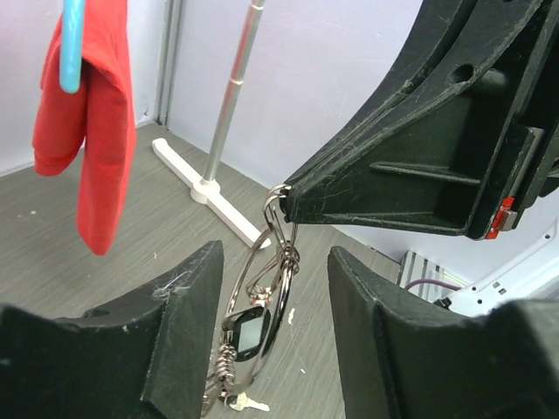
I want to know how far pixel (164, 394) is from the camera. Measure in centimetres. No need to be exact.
7 centimetres.
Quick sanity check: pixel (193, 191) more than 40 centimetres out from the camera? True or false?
True.
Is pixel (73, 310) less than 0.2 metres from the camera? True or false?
False.
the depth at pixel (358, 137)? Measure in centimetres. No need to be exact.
13 centimetres.
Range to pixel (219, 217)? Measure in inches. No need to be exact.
27 inches.
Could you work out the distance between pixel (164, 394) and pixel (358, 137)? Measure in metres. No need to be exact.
0.10 metres.
